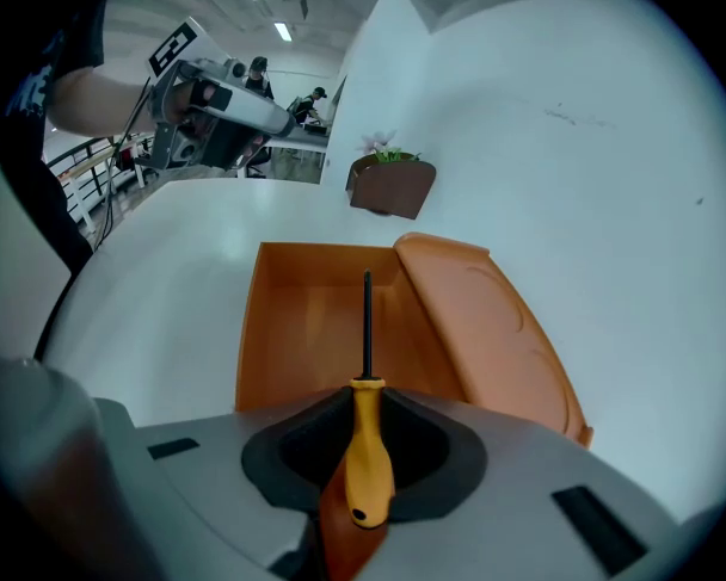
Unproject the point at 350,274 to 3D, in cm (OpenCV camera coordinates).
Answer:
(-1.3, -1.6, 18.9)

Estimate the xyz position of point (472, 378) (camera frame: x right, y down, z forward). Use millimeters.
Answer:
(72, 58, 101)

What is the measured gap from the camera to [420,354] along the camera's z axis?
16.4 cm

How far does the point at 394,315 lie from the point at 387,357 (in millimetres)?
49

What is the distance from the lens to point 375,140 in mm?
340

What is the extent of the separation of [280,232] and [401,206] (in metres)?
0.27

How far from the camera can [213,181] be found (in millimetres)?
315

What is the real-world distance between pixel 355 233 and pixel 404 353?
0.710 ft

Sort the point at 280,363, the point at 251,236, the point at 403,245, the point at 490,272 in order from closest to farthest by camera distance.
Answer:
1. the point at 280,363
2. the point at 403,245
3. the point at 490,272
4. the point at 251,236

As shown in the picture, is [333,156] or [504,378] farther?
[333,156]

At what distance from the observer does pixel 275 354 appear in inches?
5.42

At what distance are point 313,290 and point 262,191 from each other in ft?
0.98

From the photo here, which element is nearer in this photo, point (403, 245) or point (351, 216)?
point (403, 245)

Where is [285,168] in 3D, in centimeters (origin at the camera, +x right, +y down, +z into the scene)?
(-130.1, -207.4, 261.0)

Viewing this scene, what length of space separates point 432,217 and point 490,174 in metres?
0.15

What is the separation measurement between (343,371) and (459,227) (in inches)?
11.66

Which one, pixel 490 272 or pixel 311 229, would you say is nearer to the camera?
pixel 490 272

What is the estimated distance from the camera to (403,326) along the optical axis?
0.19 metres

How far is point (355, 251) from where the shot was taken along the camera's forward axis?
167mm

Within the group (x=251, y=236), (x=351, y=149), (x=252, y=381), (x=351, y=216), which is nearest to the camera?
(x=252, y=381)

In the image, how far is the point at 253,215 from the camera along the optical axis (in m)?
0.27

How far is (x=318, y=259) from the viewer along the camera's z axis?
0.17 m

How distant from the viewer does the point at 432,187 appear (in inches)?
13.85
